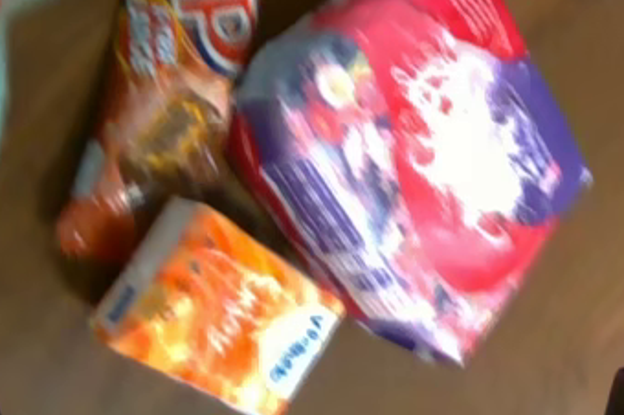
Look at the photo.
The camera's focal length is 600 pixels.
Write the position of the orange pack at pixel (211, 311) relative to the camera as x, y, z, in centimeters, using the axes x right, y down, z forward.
-2.6, 3.2, 19.8

